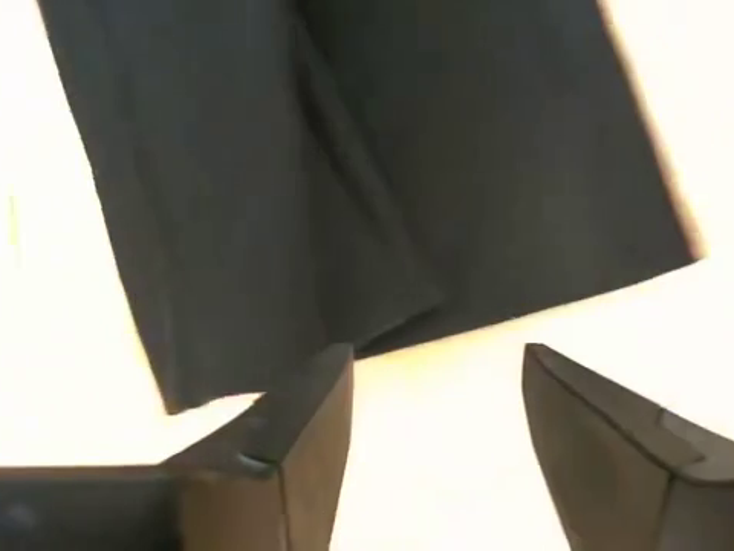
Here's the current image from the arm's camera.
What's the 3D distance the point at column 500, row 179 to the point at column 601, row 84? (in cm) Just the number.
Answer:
4.2
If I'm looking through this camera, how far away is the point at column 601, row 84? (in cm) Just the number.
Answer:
15.0
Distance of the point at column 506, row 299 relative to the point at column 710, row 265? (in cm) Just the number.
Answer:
6.2
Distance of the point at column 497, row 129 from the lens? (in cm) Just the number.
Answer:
15.9
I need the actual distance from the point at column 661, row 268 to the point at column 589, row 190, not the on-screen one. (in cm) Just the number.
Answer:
3.3
